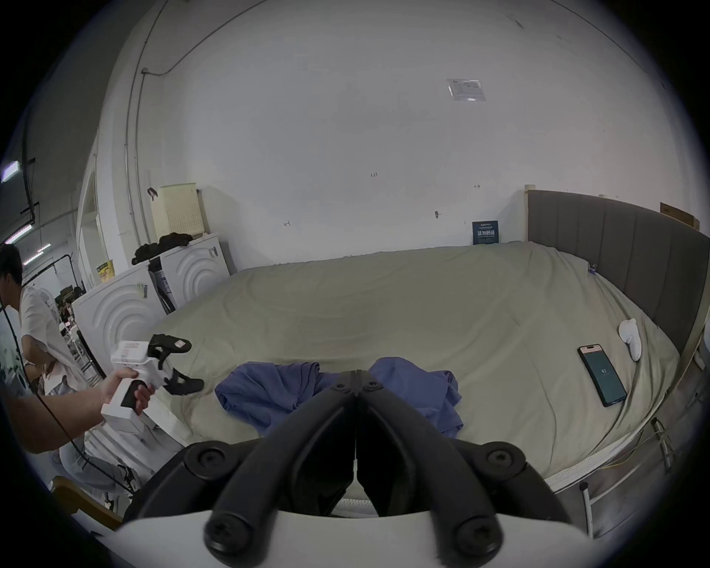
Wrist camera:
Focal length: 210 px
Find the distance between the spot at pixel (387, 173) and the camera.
1.122 meters.
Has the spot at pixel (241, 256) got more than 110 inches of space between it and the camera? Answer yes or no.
No.
